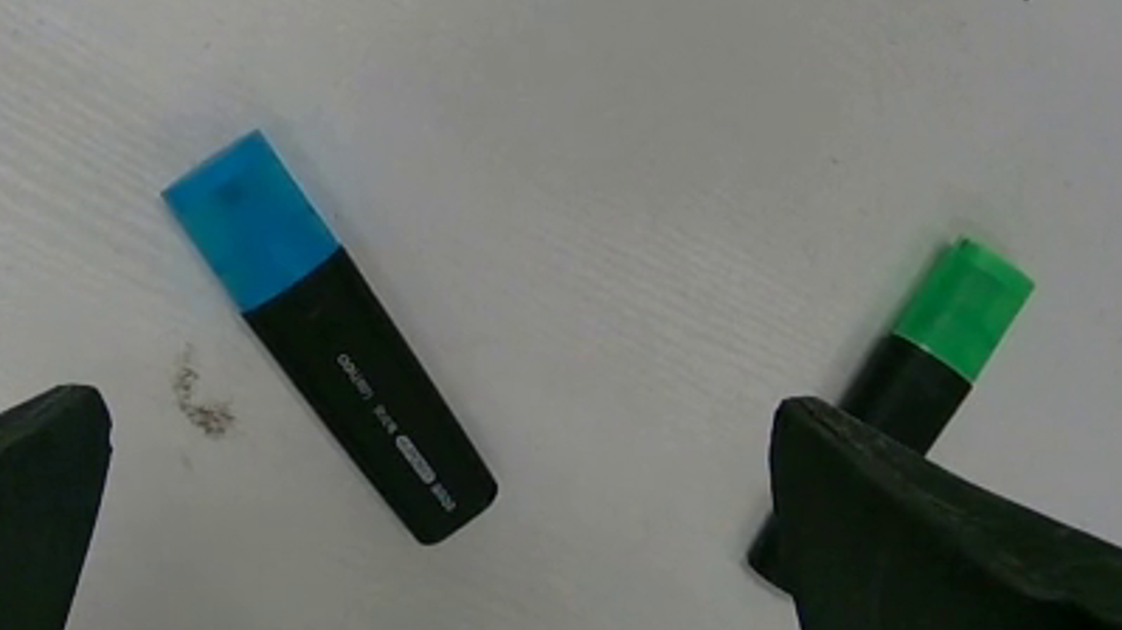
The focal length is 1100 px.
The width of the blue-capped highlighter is 25 mm.
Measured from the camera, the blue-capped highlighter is 242 mm away.
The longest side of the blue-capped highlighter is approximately 104 mm.
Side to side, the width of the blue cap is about 26 mm.
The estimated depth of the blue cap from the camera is 237 mm.
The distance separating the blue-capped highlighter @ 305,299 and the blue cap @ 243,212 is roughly 23 mm.
